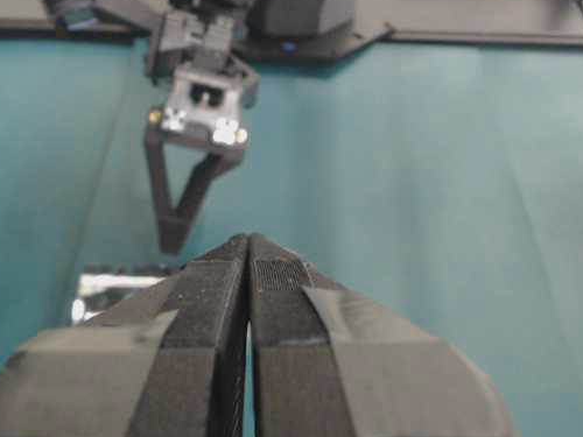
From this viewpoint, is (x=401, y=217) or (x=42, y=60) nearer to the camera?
(x=401, y=217)

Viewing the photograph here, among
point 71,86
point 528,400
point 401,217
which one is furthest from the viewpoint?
point 71,86

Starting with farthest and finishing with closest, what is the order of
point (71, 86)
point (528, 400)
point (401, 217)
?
point (71, 86), point (401, 217), point (528, 400)

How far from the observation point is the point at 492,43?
29.39 inches

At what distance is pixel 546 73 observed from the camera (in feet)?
2.345

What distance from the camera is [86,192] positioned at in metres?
0.567

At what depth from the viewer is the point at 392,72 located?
0.706 m

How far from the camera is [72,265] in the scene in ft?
1.684

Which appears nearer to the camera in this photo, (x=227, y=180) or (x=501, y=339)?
(x=501, y=339)

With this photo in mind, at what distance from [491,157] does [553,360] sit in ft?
0.663

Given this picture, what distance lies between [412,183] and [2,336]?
323 mm

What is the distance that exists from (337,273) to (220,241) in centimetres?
8.7

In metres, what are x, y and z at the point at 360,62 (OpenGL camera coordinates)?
(0.067, 0.150, -0.716)

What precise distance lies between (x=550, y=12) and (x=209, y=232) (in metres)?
0.491

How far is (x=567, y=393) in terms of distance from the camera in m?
0.455

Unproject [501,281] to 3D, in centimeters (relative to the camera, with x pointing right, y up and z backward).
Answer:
(14.6, -4.4, -51.9)

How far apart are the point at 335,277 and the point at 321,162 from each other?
4.94 inches

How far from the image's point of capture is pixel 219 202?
1.855 ft

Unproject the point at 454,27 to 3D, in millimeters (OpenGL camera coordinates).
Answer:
(169, 199, -776)

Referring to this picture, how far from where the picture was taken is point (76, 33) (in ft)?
2.412

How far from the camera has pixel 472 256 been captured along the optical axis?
535 mm

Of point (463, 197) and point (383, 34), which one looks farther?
point (383, 34)

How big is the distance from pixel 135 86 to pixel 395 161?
248mm
